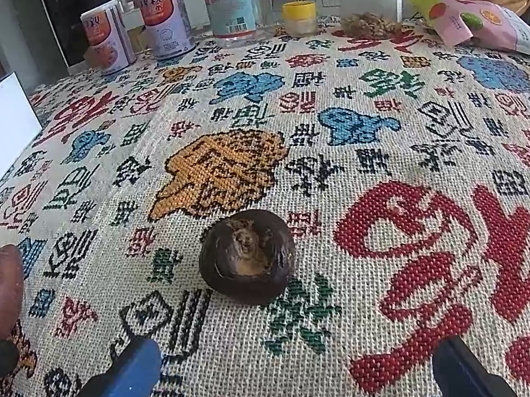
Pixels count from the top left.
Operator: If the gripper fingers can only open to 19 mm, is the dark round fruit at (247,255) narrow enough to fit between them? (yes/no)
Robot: no
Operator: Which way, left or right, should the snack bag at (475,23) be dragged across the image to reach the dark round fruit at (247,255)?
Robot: left
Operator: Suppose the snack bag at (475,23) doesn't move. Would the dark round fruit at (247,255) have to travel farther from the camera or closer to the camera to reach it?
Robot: farther
